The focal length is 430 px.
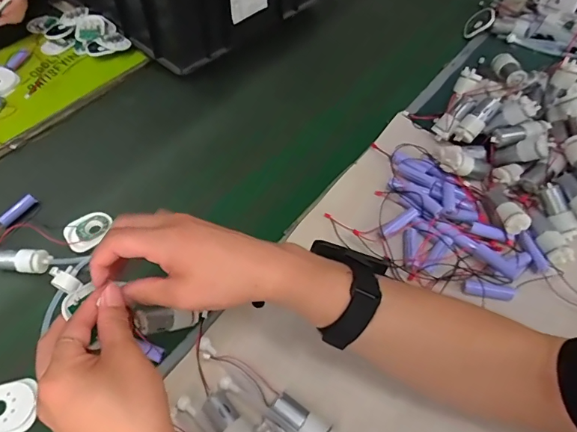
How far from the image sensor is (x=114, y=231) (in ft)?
1.03

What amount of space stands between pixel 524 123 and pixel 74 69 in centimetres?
69.2

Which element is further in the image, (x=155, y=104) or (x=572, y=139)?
(x=155, y=104)

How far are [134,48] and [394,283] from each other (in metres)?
0.63

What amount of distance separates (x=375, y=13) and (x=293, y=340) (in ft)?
2.73

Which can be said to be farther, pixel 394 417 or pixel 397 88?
pixel 397 88

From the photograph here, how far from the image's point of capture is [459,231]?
20.38 inches

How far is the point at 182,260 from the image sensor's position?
31.1cm

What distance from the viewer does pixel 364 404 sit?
16.29 inches

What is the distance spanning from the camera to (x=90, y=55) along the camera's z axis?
71.4cm

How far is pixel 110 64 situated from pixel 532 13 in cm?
72.3

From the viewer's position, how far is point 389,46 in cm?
103.0

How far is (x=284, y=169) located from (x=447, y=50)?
2.000 ft

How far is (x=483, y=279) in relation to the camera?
1.577 feet

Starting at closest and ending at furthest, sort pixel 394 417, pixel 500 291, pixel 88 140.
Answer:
pixel 394 417 → pixel 500 291 → pixel 88 140

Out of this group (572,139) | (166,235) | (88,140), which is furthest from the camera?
(88,140)

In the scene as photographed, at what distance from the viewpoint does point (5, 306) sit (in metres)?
0.47

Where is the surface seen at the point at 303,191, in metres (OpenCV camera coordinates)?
(0.020, -0.035, 0.622)

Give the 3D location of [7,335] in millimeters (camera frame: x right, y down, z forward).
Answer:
(-320, 136, 458)

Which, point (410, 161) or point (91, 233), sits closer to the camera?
point (91, 233)

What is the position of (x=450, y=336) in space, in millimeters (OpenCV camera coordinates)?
(127, 96, 355)

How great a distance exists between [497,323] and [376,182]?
0.24 m

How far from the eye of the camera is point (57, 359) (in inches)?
10.56
